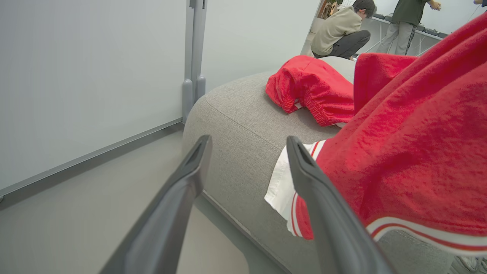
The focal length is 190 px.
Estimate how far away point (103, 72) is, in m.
0.439
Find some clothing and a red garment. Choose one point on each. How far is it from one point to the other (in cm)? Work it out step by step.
Clothing: pixel (342, 24), depth ~ 186.7 cm
Red garment: pixel (306, 83), depth ~ 32.9 cm
Gap across the image ~ 135.1 cm
Depth gap = 186.7 - 32.9 = 153.8 cm
Total distance = sqrt(gap across the image**2 + depth gap**2) = sqrt(135.1**2 + 153.8**2) = 204.7 cm
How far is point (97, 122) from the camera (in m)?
0.486
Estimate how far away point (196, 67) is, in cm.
66.8
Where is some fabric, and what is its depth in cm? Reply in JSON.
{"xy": [408, 11], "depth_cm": 218.6}
